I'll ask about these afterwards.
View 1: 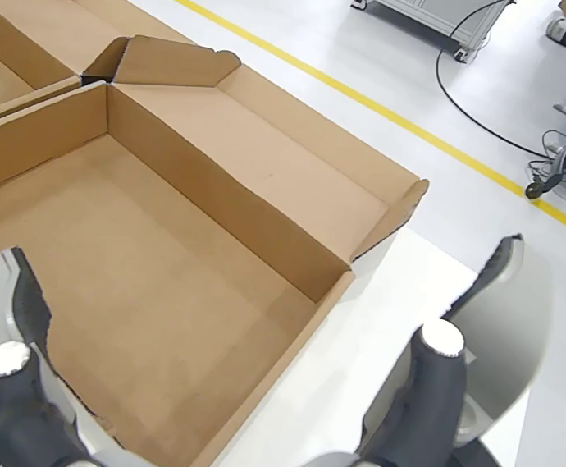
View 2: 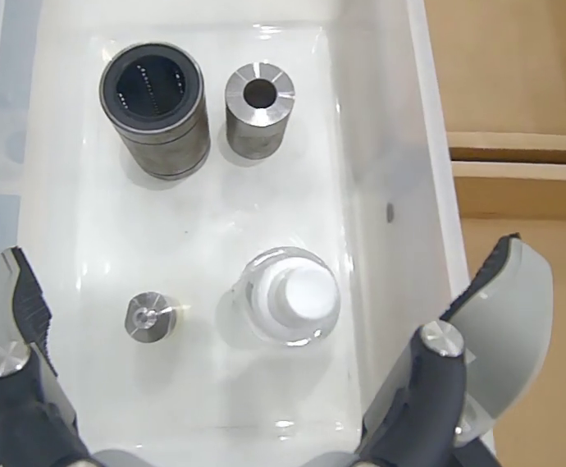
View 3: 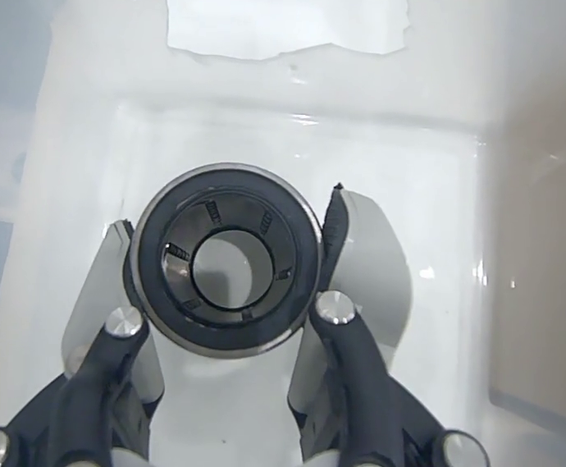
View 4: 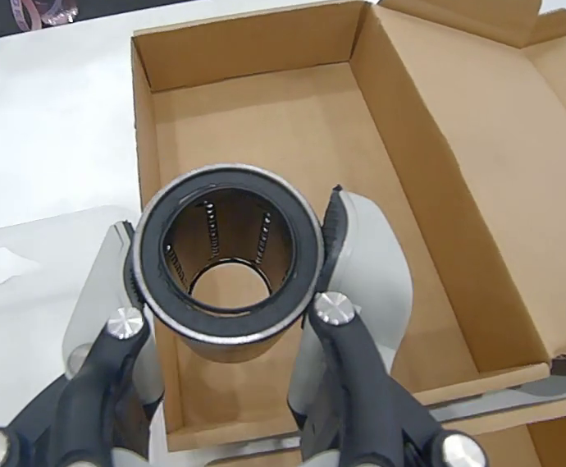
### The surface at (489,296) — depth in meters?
around 0.26 m

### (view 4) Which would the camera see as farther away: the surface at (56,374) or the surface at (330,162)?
the surface at (330,162)

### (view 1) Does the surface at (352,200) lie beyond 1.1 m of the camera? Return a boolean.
false

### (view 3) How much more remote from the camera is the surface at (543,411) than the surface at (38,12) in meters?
around 0.03 m

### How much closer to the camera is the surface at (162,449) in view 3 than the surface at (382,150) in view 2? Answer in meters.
0.05 m

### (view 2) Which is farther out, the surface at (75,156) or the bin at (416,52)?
the surface at (75,156)

